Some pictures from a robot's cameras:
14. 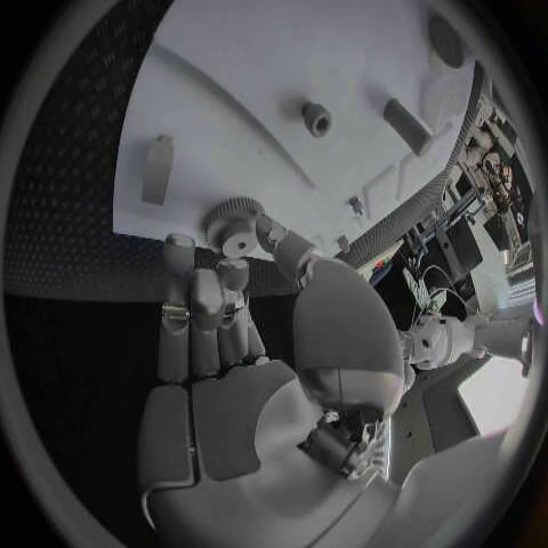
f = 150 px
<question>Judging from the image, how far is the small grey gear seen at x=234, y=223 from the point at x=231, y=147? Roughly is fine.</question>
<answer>0.05 m</answer>
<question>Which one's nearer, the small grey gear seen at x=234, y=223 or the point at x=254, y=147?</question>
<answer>The point at x=254, y=147</answer>
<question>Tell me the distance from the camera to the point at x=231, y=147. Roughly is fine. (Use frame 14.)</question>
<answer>0.08 m</answer>
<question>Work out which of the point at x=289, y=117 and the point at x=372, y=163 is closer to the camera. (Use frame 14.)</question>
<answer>The point at x=289, y=117</answer>
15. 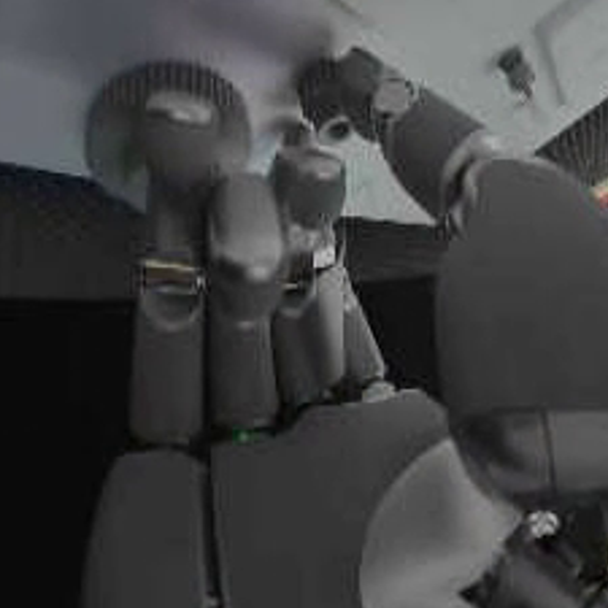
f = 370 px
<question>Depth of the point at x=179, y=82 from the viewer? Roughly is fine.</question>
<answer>0.10 m</answer>
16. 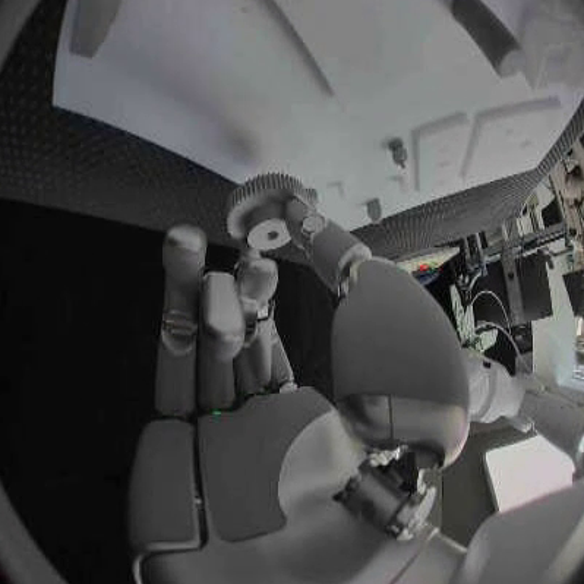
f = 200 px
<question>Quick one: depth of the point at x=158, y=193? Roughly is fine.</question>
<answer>0.17 m</answer>
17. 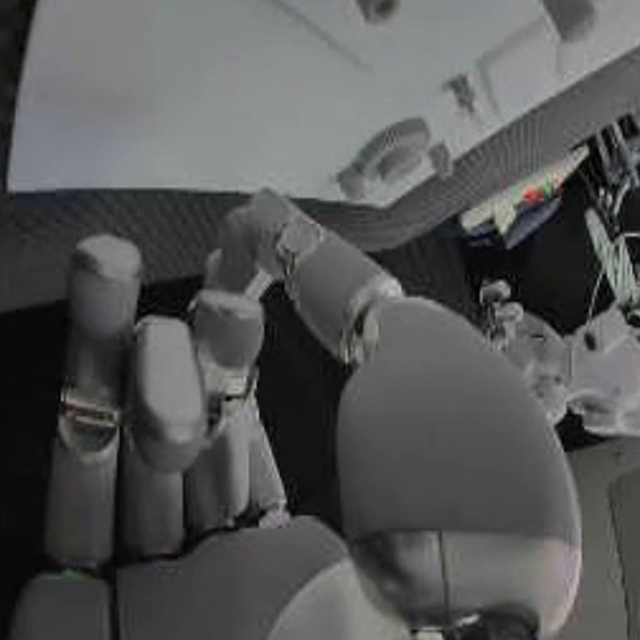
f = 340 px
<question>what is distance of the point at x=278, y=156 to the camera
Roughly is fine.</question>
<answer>0.20 m</answer>
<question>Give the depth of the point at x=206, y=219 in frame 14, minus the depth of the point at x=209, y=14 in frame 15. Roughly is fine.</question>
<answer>0.03 m</answer>
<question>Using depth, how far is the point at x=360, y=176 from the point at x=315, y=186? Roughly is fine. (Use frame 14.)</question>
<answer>0.07 m</answer>
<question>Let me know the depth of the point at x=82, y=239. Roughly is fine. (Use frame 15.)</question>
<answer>0.19 m</answer>
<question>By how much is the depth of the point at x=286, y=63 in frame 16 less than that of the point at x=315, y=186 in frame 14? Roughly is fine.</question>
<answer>0.05 m</answer>
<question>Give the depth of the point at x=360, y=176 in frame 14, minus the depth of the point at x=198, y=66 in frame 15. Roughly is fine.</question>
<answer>0.04 m</answer>
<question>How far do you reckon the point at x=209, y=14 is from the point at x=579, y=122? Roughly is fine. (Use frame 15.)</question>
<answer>0.33 m</answer>
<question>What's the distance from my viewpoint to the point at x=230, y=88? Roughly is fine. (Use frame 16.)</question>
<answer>0.09 m</answer>
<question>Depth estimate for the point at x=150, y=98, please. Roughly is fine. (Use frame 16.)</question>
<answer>0.08 m</answer>
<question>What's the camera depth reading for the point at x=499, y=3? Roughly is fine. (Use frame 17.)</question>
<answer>0.13 m</answer>
